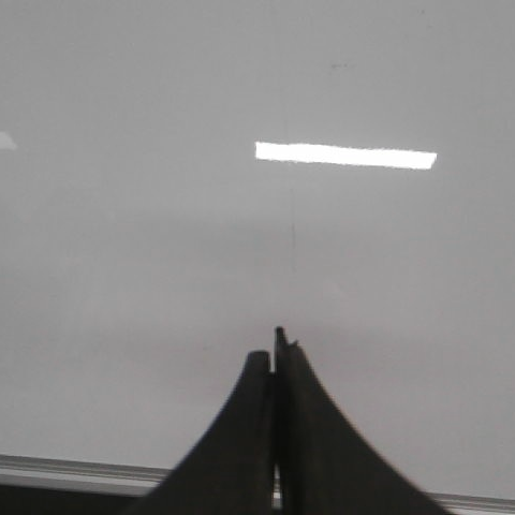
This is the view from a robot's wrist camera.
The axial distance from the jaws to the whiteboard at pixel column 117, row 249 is 7.5 inches.
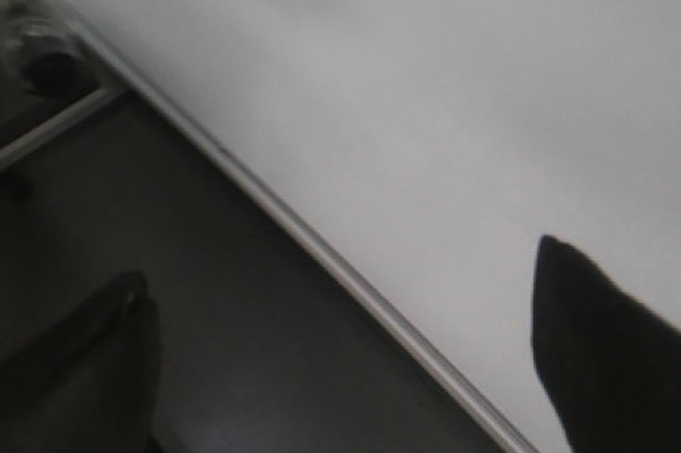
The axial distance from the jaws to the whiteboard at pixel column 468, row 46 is 10.2 inches.
